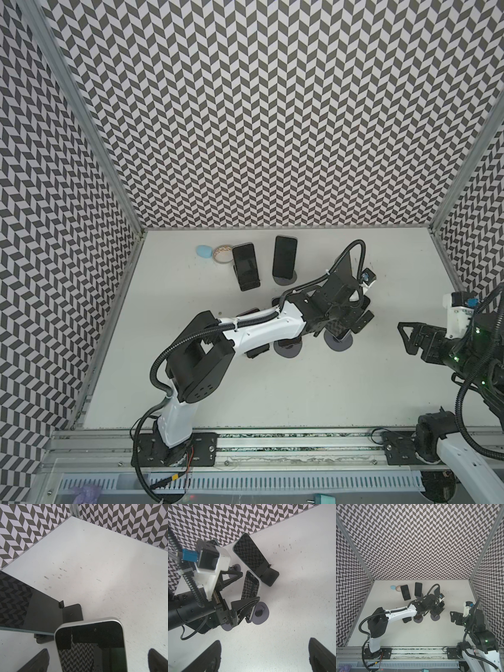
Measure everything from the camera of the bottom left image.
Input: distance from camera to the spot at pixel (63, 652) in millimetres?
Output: 109
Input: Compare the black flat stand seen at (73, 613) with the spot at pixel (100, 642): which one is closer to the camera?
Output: spot at pixel (100, 642)
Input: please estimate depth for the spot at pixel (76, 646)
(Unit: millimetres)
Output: 106
